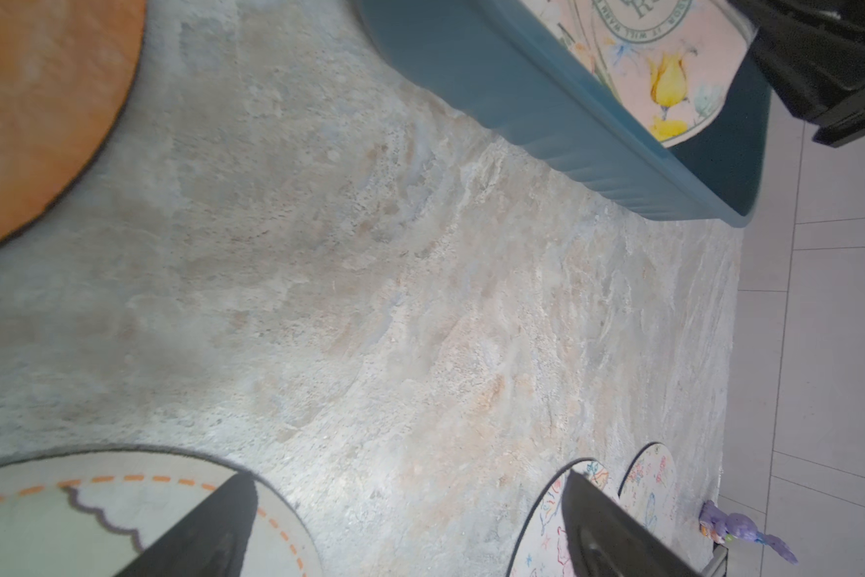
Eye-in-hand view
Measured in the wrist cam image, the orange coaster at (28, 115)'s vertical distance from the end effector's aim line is 8.7 cm up.
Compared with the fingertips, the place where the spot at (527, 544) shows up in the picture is lower.
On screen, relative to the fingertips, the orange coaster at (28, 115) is higher.
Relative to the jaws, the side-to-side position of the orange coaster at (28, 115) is 10.5 cm to the left.
